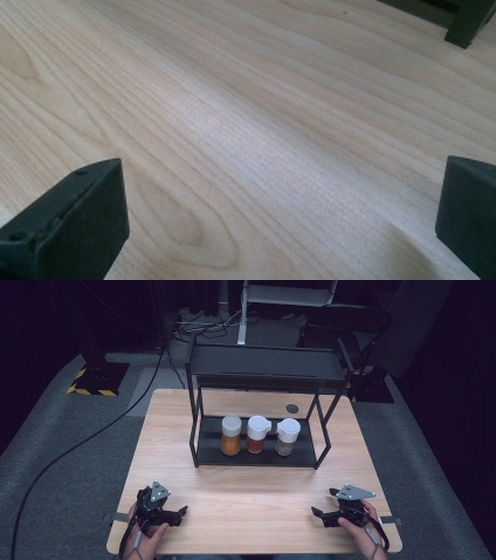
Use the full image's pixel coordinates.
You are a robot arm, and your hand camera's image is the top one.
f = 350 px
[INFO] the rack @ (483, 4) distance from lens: 5.3 inches
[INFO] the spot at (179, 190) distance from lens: 4.6 inches
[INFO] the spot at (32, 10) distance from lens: 7.0 inches
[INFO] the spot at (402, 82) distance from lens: 5.5 inches
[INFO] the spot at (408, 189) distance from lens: 4.5 inches
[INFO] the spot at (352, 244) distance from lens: 4.1 inches
